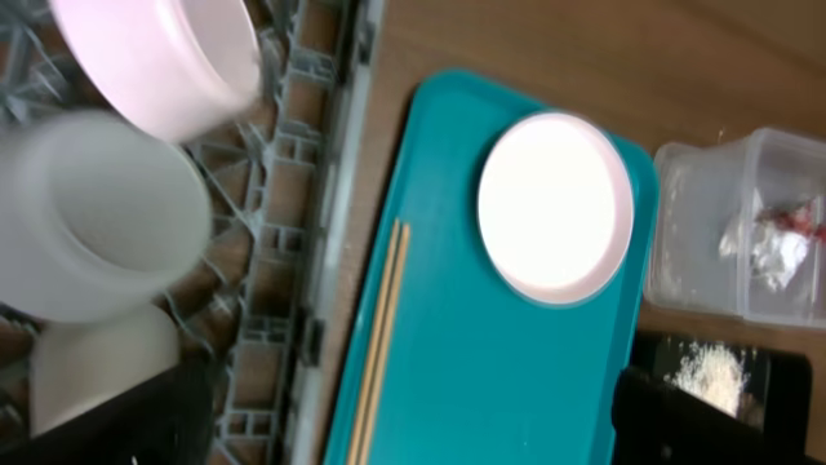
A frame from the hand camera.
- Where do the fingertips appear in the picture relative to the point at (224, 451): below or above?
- above
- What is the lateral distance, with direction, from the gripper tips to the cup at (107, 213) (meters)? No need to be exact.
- 0.15 m left
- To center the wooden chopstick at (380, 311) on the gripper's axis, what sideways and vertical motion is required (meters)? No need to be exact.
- 0.03 m left, 0.15 m down
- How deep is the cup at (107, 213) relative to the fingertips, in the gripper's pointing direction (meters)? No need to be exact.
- about 0.11 m
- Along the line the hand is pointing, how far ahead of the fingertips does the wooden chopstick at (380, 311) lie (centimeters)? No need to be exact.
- about 23 cm
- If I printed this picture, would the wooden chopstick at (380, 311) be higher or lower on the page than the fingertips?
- higher
